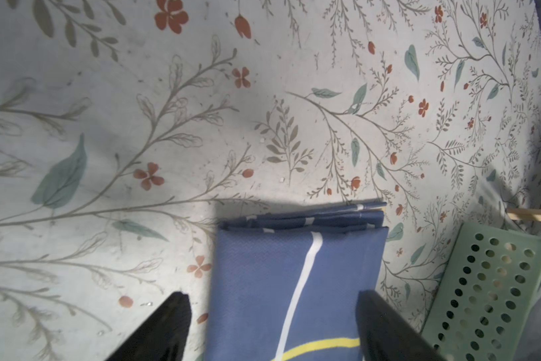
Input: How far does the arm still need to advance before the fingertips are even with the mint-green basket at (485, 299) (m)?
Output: Approximately 0.11 m.
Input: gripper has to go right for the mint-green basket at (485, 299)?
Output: Yep.
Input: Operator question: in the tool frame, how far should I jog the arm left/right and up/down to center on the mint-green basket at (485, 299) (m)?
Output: 0.26 m right, then 0.16 m down.
